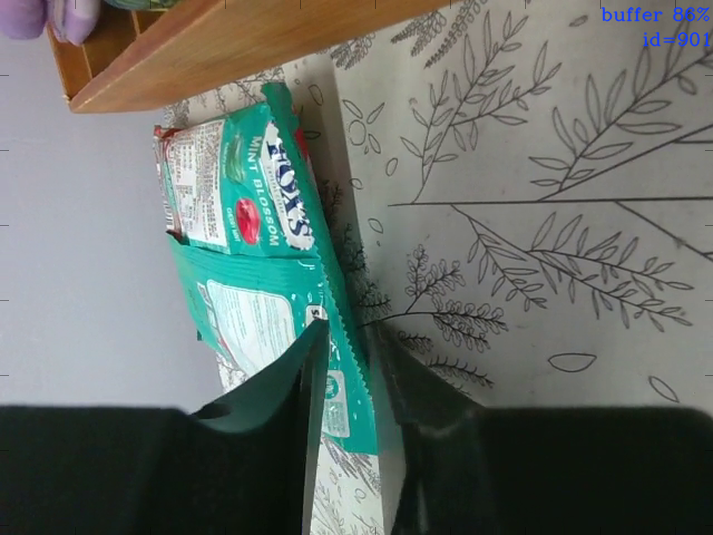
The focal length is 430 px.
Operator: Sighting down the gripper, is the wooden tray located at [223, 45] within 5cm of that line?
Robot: Nope
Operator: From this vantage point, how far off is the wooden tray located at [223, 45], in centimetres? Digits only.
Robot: 11.3
